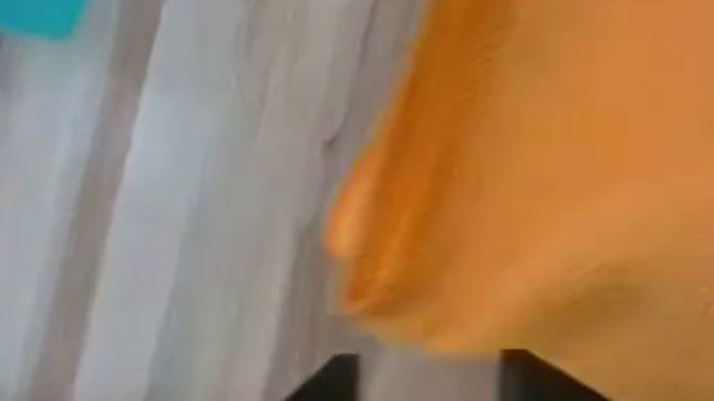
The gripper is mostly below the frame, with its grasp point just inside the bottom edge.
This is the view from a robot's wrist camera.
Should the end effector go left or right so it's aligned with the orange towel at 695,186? I'd say right.
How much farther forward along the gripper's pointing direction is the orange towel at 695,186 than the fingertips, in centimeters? 3.2 centimeters or so.
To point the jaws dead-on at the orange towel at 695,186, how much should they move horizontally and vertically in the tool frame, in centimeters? You'd move 5.3 centimeters to the right and 2.4 centimeters up.
